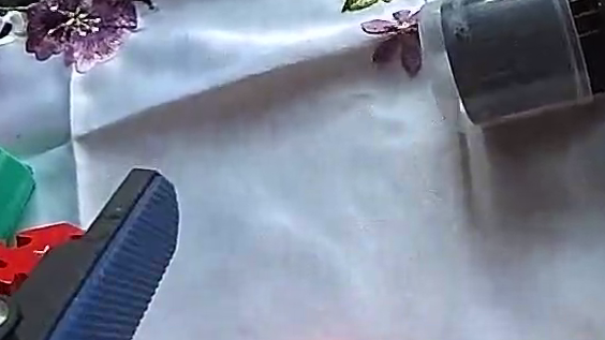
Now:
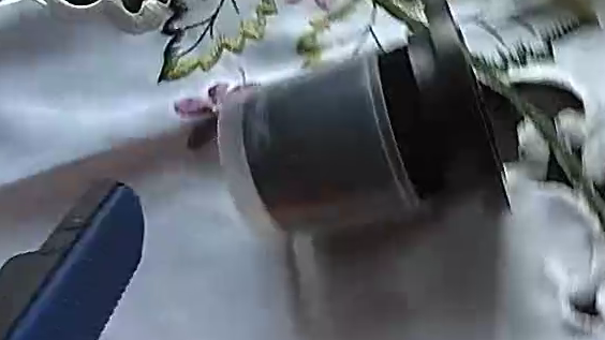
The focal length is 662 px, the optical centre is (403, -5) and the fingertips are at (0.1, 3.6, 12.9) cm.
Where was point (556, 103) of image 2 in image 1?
out of view
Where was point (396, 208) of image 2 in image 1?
[568, 102]
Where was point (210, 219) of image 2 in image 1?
[385, 124]
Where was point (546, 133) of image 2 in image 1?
out of view
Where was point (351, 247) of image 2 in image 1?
[517, 145]
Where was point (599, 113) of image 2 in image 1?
out of view
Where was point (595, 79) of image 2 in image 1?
out of view
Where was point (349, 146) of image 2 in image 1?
[539, 41]
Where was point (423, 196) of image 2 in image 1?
[595, 90]
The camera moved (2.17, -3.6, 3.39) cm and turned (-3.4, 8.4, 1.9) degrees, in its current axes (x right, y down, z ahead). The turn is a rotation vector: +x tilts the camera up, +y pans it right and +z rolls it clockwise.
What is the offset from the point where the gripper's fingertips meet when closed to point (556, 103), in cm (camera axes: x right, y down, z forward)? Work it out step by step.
Match in image 1: out of view, so can't triangulate
Depth ≈ 19.5 cm
Right of the camera ≈ 4.6 cm
Down from the camera ≈ 3.3 cm
From the fingertips = (right, down, depth) - fingertips = (4.6, 3.3, 19.5) - (0.1, 3.6, 12.9) = (4.5, -0.3, 6.6) cm
Between the fingers? no
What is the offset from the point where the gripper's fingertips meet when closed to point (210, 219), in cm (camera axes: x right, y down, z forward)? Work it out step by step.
Match in image 1: (385, 124)
Lens distortion: too large to triangulate
Depth ≈ 18.1 cm
Right of the camera ≈ -5.7 cm
Down from the camera ≈ 6.6 cm
From the fingertips = (right, down, depth) - fingertips = (-5.7, 6.6, 18.1) - (0.1, 3.6, 12.9) = (-5.8, 3.0, 5.2) cm
Between the fingers? no
